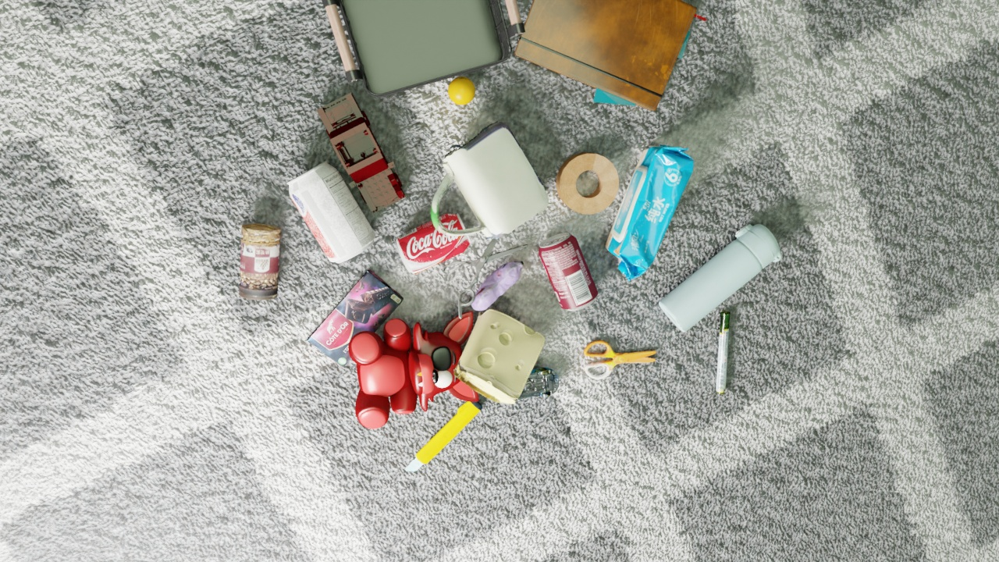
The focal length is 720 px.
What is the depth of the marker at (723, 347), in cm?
121.5
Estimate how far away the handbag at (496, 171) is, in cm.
105.5
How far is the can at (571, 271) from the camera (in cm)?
112.3
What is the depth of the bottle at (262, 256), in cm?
106.6
